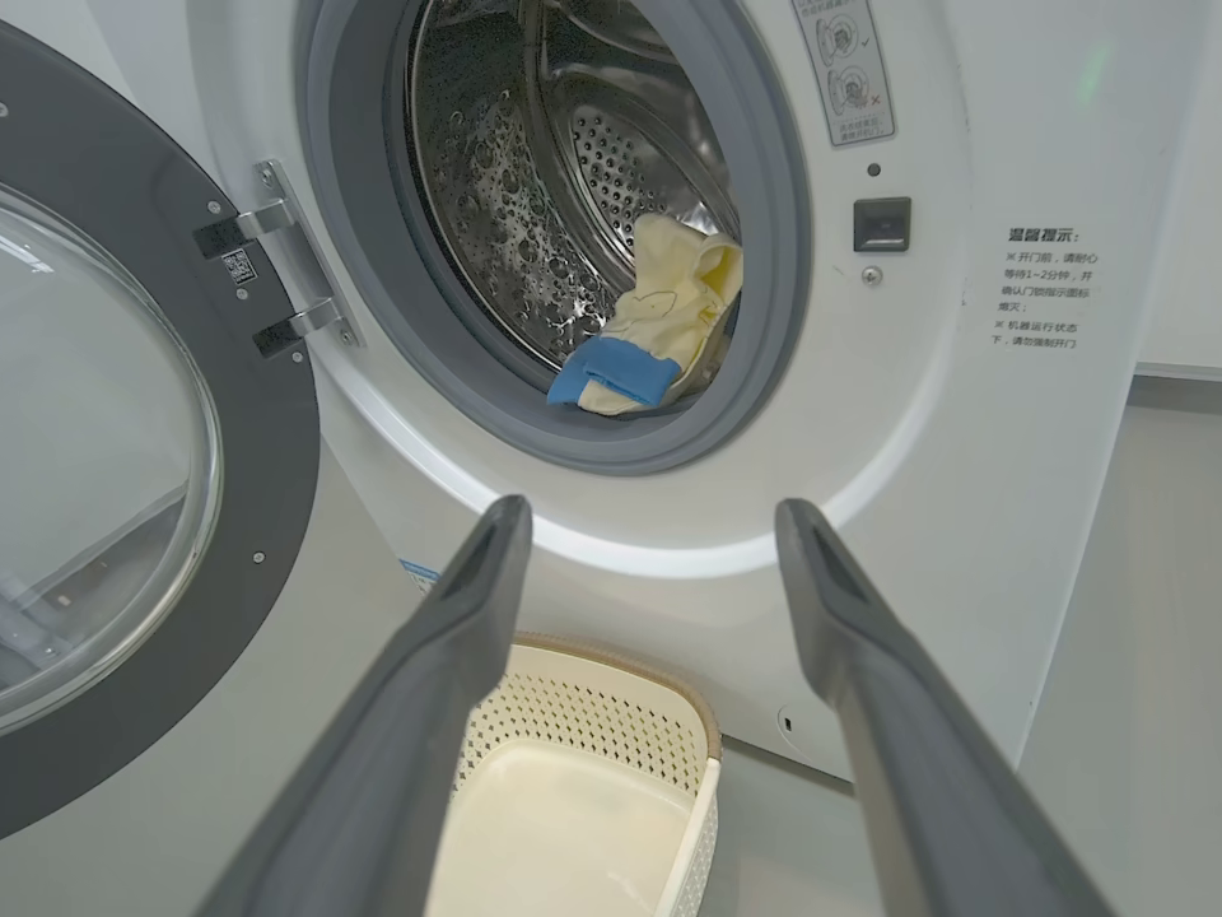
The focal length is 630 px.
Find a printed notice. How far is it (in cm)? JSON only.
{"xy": [1044, 284], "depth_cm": 20.8}
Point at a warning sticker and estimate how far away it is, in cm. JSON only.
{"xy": [858, 93], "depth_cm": 21.6}
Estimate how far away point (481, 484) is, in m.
0.487
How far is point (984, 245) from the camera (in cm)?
21.0
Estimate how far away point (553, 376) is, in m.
0.465
